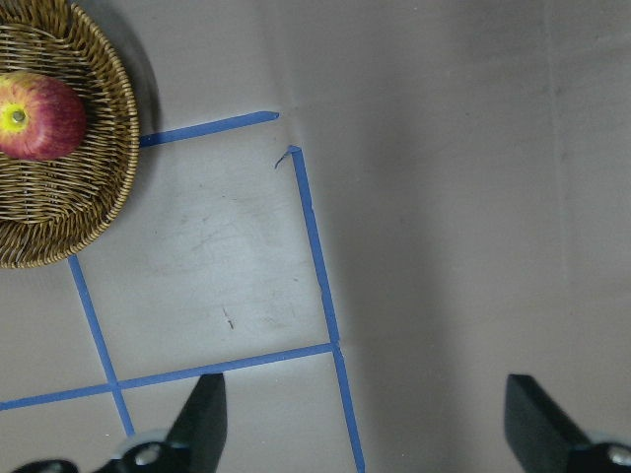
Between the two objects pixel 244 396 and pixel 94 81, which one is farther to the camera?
pixel 244 396

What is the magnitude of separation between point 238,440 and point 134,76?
37.5 cm

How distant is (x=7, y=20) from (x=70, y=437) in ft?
1.341

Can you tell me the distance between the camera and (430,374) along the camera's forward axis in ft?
1.542

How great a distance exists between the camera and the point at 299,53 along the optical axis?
400mm

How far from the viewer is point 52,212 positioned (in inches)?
16.76

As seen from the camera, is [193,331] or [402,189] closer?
[402,189]

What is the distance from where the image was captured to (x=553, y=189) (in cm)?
42.8

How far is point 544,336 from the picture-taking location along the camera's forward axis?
1.514 feet

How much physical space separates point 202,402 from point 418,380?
15.28 inches

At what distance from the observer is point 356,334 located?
1.506ft

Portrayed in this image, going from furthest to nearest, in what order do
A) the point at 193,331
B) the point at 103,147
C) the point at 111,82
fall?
the point at 193,331 > the point at 103,147 > the point at 111,82

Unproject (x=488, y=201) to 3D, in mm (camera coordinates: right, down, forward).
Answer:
(153, -32, 430)

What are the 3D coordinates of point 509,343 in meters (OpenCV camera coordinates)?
(0.186, 0.108, 0.463)

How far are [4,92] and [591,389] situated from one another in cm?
60.1

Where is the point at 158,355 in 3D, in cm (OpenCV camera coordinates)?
(-16.7, 12.0, 46.3)

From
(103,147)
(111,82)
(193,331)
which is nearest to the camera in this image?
(111,82)

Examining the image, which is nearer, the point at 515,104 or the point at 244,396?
the point at 515,104

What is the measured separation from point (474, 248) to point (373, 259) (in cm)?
9.7

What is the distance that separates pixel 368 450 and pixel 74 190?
0.393 m

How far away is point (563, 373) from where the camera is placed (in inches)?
18.54

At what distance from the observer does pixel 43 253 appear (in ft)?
1.344

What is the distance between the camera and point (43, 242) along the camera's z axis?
16.37 inches
